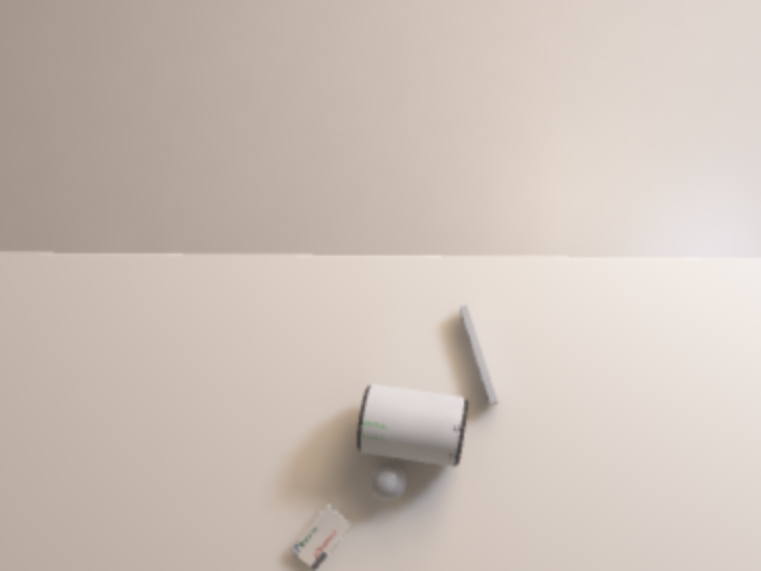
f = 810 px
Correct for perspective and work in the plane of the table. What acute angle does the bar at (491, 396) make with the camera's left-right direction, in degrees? 74
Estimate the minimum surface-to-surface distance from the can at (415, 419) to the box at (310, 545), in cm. 7
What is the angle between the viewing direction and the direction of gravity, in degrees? 15
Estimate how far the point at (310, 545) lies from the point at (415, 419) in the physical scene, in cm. 18
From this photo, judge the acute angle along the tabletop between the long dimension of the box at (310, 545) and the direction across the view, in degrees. 51
